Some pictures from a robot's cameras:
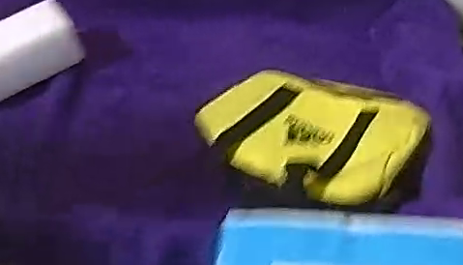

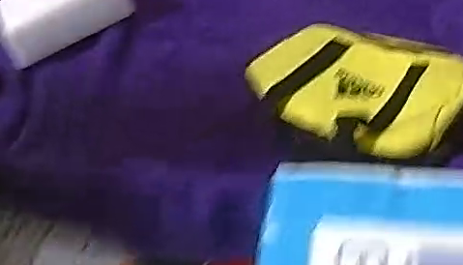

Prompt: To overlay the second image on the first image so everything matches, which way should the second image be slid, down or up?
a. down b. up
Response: a. down

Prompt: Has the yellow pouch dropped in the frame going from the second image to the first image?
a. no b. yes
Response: b. yes

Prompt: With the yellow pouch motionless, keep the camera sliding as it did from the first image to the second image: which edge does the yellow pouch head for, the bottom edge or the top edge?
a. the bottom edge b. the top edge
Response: b. the top edge

